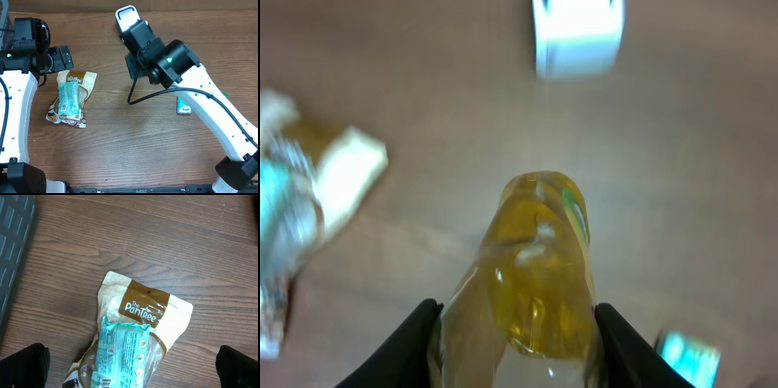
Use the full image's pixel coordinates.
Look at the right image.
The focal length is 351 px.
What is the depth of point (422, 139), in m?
0.378
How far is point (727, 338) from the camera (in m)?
0.350
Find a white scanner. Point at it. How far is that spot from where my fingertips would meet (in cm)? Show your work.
Where the fingertips would meet: pixel (528, 320), depth ≈ 9.5 cm
White scanner: pixel (579, 40), depth ≈ 34.7 cm
Forward = object depth - fingertip depth = 34.7 - 9.5 = 25.2 cm
Right of the fingertips ≈ 5.1 cm
Down from the fingertips ≈ -18.6 cm
Total distance = √(forward² + right² + down²) = √(25.2² + 5.1² + (-18.6)²) = 31.7 cm
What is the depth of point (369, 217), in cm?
36.1
